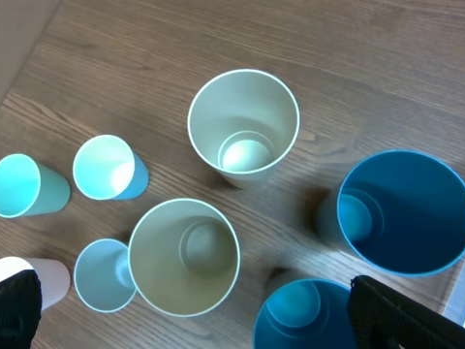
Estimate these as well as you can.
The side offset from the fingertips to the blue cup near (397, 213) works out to 7.7 in to the right.
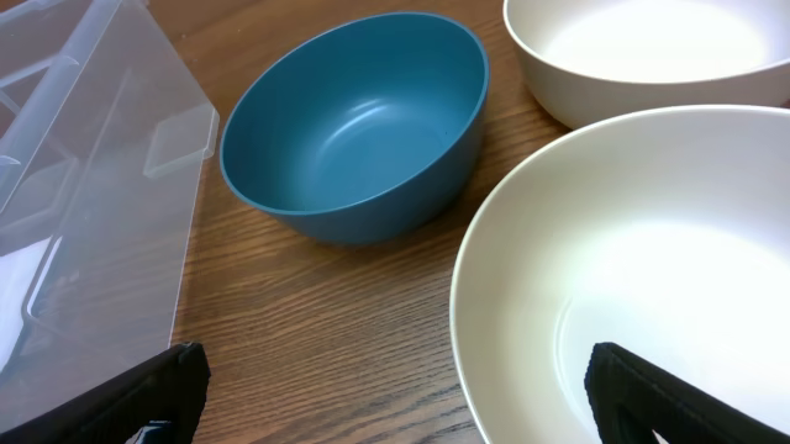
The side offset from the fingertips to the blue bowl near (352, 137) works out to 1.2 in to the left.
